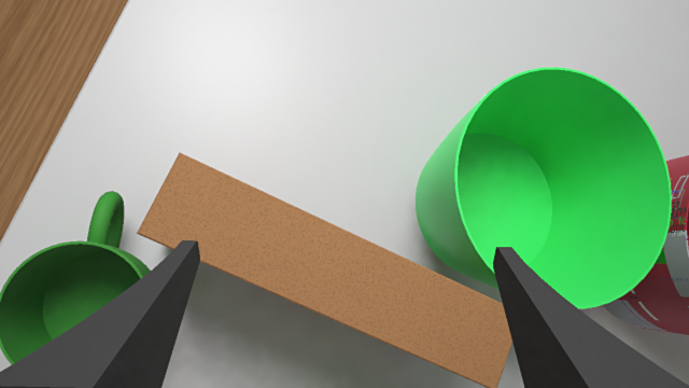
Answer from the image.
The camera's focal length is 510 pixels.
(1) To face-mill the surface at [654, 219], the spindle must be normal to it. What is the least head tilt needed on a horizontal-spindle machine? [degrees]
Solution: 5°
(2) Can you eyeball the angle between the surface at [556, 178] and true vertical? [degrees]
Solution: 10°
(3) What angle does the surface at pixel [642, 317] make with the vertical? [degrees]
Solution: 1°
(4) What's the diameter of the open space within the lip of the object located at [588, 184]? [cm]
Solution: 13.4 cm
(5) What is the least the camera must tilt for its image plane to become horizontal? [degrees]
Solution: 15°
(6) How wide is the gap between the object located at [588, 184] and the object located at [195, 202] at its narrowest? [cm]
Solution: 0.9 cm
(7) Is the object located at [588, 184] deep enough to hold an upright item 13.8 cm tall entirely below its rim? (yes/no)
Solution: No
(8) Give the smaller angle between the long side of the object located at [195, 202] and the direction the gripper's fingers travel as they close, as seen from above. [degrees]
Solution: 23°
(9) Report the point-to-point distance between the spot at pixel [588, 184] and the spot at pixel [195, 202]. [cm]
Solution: 26.6 cm
